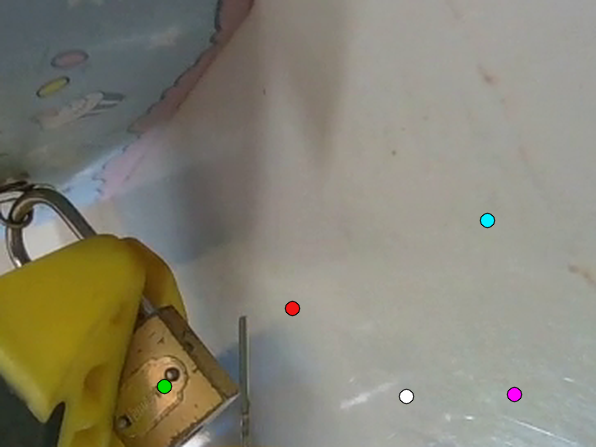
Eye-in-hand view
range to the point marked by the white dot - 11.8cm
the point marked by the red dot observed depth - 14.5cm
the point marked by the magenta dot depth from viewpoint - 9.3cm
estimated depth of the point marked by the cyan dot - 8.5cm
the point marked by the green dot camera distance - 13.8cm
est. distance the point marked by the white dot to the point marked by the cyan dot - 4.6cm
